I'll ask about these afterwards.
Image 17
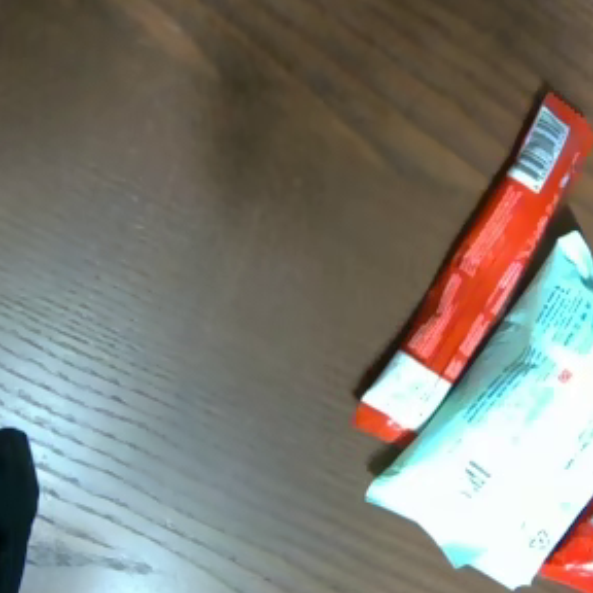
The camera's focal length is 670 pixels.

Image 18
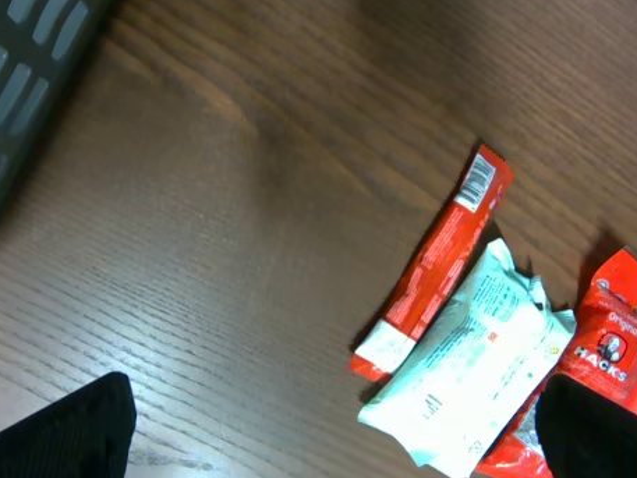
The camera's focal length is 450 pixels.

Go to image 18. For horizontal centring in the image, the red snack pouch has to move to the left.
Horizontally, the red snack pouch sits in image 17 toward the right.
